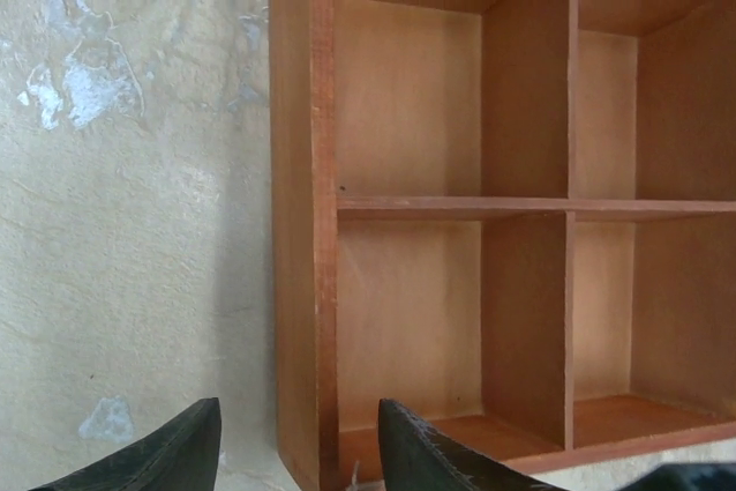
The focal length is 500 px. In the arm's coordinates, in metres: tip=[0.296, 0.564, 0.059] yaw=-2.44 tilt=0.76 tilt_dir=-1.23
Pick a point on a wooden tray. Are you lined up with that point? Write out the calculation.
Wooden tray: at (530, 144)
Going straight down, the gripper lands at: (298, 406)
Offset right in the image ≈ 0.089 m
Offset up in the image ≈ 0.084 m
Image right, in the arm's axes = (cos(yaw), sin(yaw)) = (cos(-2.44), sin(-2.44)) = (-0.764, -0.645)
Image up, in the arm's axes = (-sin(yaw), cos(yaw)) = (0.645, -0.764)
Move = offset right * image right + offset up * image up = 0.089 * (-0.764, -0.645) + 0.084 * (0.645, -0.764) = (-0.014, -0.122) m
Target = tip + move = (0.296, 0.564) + (-0.014, -0.122) = (0.282, 0.442) m
Distance to move = sqrt((-0.014)^2 + (-0.122)^2) = 0.123 m
Lined up (within 0.02 m)? 0.123 >= 0.02, so no
